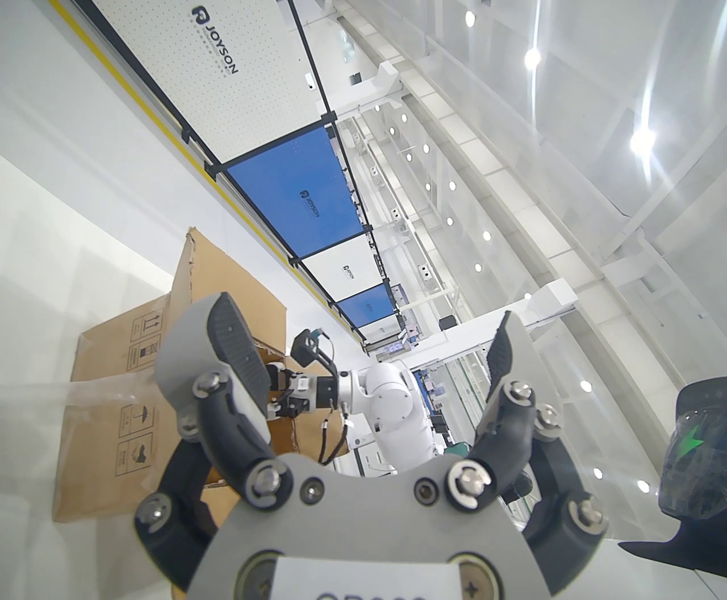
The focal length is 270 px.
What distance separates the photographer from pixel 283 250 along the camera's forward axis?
133.85 inches

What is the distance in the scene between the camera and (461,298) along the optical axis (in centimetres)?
759.2

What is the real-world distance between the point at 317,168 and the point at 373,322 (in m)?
3.543

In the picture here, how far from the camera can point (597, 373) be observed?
16.815ft

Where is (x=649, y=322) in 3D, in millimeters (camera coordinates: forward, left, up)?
(4425, -4899, -388)

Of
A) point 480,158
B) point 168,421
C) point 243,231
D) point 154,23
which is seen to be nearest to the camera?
point 168,421

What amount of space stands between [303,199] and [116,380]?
283.7cm

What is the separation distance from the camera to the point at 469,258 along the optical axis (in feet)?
24.543

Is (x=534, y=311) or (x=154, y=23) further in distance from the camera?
(x=534, y=311)

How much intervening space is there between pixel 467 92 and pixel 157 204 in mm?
7093

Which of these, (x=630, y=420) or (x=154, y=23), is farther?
(x=630, y=420)

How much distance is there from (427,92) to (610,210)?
17.240ft

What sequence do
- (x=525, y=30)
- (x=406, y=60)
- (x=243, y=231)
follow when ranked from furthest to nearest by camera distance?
(x=406, y=60), (x=525, y=30), (x=243, y=231)

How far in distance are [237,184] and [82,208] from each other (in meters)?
1.575

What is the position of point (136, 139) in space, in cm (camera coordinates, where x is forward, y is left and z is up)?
(153.3, 140.0, 96.7)

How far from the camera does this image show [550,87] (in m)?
4.369

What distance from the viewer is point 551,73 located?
4.233m

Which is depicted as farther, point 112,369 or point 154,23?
point 154,23

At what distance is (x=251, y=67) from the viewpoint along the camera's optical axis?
1794 millimetres

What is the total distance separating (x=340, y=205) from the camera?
3.075 metres

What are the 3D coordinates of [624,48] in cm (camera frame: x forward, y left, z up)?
(311.6, -344.4, 340.1)

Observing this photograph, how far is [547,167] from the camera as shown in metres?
5.096

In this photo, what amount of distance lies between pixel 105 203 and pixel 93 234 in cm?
112.2
